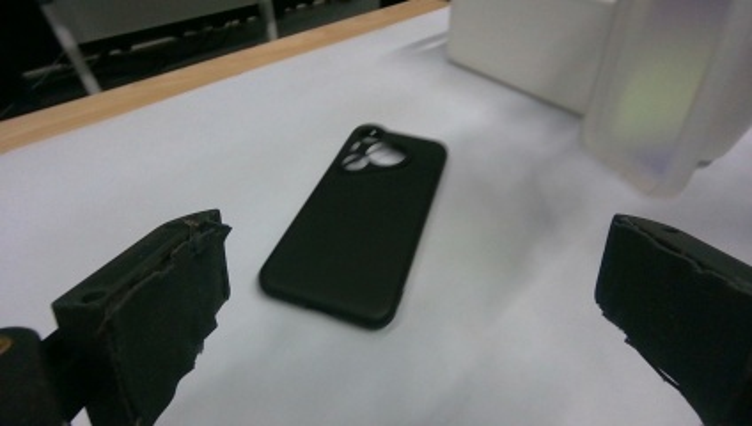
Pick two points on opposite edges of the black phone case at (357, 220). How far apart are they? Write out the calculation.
True span ≈ 7.4 cm
Edges: (306, 203), (417, 240)
Apparent span = √((417 - 306)² + (240 - 203)²) = 117 px
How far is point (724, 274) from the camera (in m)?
0.064
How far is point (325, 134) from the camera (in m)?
0.318
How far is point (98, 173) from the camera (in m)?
0.279
